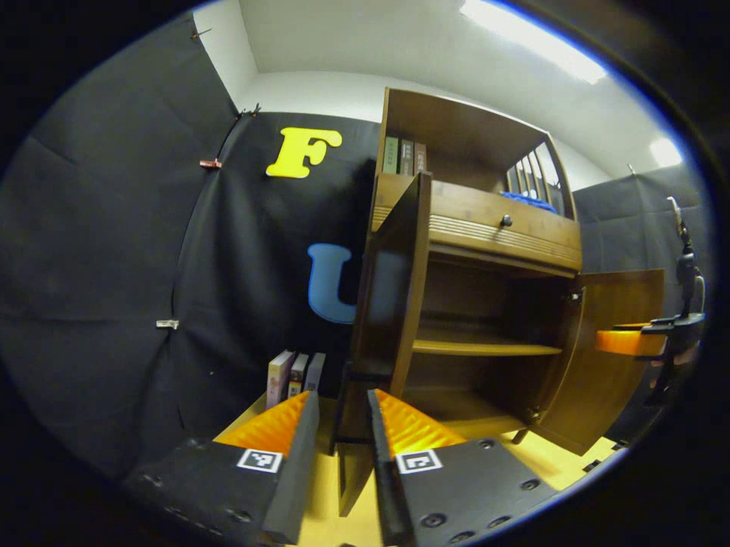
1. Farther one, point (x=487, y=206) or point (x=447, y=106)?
Point (x=447, y=106)
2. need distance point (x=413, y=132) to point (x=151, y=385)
56.9 in
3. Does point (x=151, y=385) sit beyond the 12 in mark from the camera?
Yes
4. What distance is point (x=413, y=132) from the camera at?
29.9 in
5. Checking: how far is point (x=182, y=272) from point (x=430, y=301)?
36.0 in
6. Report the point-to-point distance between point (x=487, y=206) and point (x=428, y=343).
14.5 in
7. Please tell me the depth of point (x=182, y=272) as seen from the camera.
28.4 in
